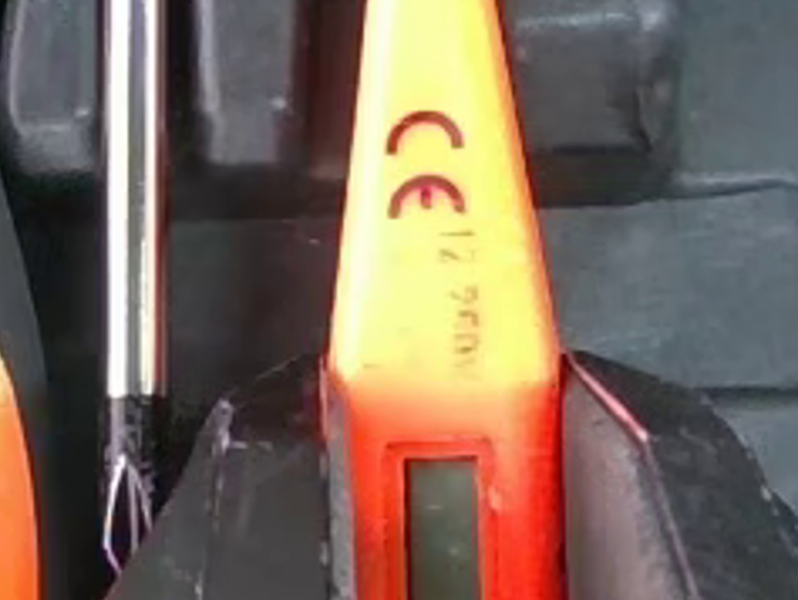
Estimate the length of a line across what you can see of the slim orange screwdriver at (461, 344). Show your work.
Real size ≈ 1.6 cm
Edges: (332, 349), (557, 341)
Size in pixels = sqrt((557 - 332)^2 + (349 - 341)^2) = 225 px
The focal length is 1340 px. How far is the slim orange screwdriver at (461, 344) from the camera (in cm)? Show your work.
Depth = focal length * real size / size in pixels = 1340 * 1.6 / 225 = 9.5 cm
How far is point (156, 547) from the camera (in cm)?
7.7
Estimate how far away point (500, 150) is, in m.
0.096
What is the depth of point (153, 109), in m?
0.106
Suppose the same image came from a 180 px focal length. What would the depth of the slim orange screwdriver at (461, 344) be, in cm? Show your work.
Depth = focal length * real size / size in pixels = 180 * 1.6 / 225 = 1.3 cm
